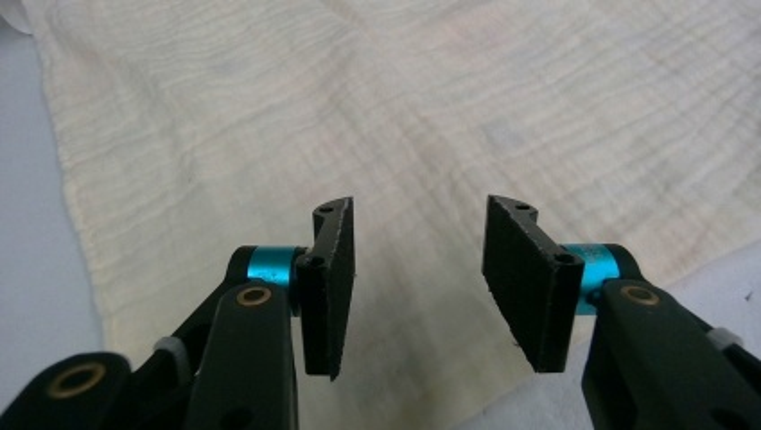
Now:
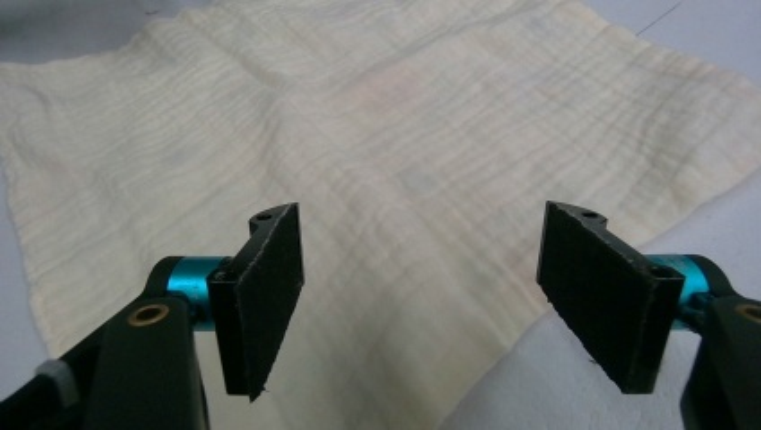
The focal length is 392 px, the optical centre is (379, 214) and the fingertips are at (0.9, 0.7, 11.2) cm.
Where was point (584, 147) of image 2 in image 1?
[694, 123]
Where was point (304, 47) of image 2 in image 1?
out of view
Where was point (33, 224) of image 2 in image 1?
[68, 112]
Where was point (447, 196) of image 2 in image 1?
[537, 158]
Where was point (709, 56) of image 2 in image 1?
out of view
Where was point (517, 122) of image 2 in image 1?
[620, 86]
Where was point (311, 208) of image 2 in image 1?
[378, 148]
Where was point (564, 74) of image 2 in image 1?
[675, 36]
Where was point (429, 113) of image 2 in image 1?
[520, 64]
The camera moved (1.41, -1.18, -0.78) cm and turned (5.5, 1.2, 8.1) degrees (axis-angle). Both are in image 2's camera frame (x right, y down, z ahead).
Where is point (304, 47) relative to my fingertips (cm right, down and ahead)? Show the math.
Match in image 1: out of view, so can't triangulate
Estimated depth ~ 23.0 cm
Right of the camera = (x - centre x) * depth / focal length = (304 - 379) * 23.0 / 392 = -4.4 cm
Down from the camera = (y - centre y) * depth / focal length = (47 - 214) * 23.0 / 392 = -9.8 cm
Offset = (right, down, depth) - fingertips = (-4.4, -9.8, 23.0) - (0.9, 0.7, 11.2) = (-5.3, -10.5, 11.8) cm
Would the fingertips close on that exact spot? no
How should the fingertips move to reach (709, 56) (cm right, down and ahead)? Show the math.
Match in image 1: out of view, so can't triangulate
Estimated depth ~ 18.4 cm
Right of the camera ~ 15.7 cm
Down from the camera ~ -7.5 cm
Offset = (right, down, depth) - fingertips = (15.7, -7.5, 18.4) - (0.9, 0.7, 11.2) = (14.8, -8.2, 7.2) cm
Would the fingertips close on that exact spot? no
